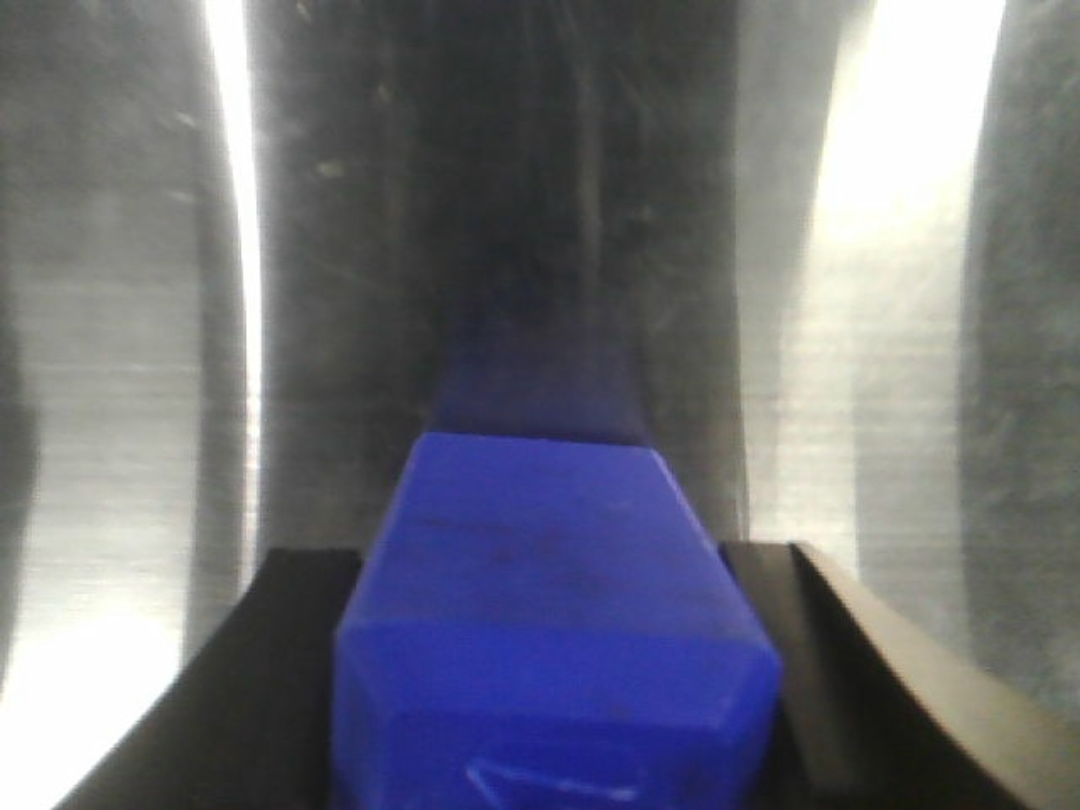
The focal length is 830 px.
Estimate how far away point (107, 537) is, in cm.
15.8
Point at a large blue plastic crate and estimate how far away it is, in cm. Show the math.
Location: (552, 645)
Edge pixels: (341, 621), (756, 621)
Apparent size = 756 - 341 = 415 px
Physical size: about 3.6 cm
Distance from the camera = focal length * physical size / apparent size = 830 * 3.6 / 415 = 7.2 cm
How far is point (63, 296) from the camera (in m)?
0.150
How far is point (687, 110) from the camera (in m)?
0.147
